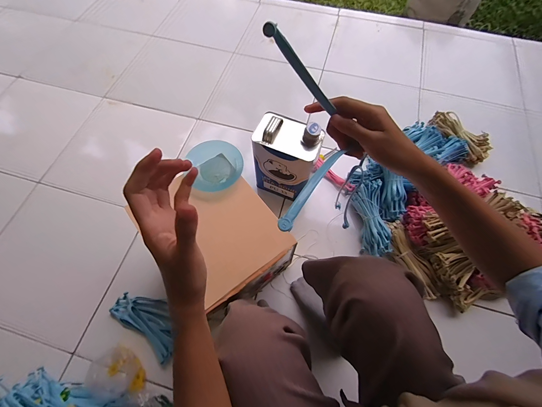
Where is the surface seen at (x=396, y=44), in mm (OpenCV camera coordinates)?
(568, -719, 1176)

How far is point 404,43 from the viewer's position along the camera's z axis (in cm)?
117.1

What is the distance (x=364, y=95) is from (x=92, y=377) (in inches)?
48.48

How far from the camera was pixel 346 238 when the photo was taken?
76.0 cm

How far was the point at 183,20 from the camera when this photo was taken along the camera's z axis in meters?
1.331

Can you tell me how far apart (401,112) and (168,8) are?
1.228 m

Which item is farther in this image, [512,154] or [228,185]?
[512,154]

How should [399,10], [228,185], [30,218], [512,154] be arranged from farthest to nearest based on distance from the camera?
[399,10] > [512,154] > [30,218] > [228,185]

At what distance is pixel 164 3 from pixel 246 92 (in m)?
0.597

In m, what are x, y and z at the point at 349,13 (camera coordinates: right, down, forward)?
(0.362, -0.870, 1.188)

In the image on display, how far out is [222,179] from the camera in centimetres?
57.2

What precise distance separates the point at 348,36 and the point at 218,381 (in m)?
1.387

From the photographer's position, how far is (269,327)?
0.324m

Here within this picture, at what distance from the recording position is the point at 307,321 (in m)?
0.671

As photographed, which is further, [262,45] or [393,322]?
[262,45]

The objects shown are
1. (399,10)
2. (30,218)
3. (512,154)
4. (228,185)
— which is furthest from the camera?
(399,10)

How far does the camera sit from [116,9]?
49.04 inches

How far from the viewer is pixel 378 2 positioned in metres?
1.671

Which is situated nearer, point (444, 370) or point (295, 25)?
point (444, 370)

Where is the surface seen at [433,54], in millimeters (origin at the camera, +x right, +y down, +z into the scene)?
(744, -685, 1190)

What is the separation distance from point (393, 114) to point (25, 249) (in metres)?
1.355

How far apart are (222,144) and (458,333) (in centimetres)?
74.6

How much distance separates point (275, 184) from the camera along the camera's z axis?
0.771 metres
